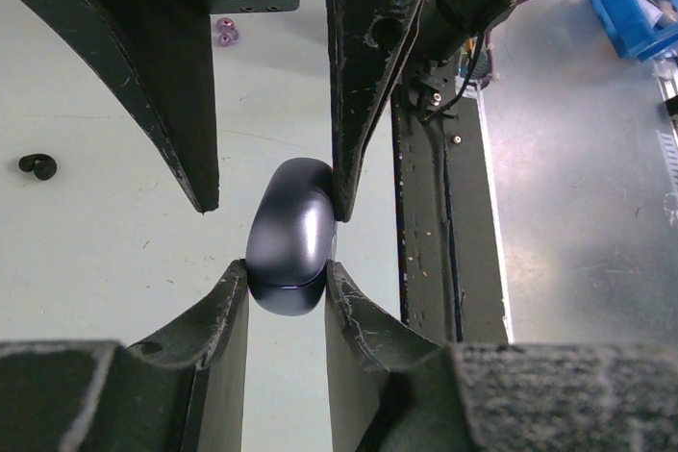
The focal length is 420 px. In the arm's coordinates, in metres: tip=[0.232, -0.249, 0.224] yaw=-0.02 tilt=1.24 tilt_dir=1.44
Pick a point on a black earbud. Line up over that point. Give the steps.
Black earbud: at (38, 163)
Where the gripper would land: (290, 274)
Offset right in the image ≈ -0.154 m
Offset up in the image ≈ 0.127 m
Image right, in the arm's axes = (cos(yaw), sin(yaw)) = (cos(-0.02), sin(-0.02)) = (1.000, -0.020)
Image up, in the arm's axes = (-sin(yaw), cos(yaw)) = (0.020, 1.000)
Move = offset right × image right + offset up × image up = -0.154 × (1.000, -0.020) + 0.127 × (0.020, 1.000) = (-0.151, 0.130) m
Goal = tip + move = (0.232, -0.249) + (-0.151, 0.130) = (0.081, -0.119) m
Distance to move = √((-0.151)² + 0.130²) = 0.199 m
Lined up already (within 0.02 m)? 0.199 ≥ 0.02, so no
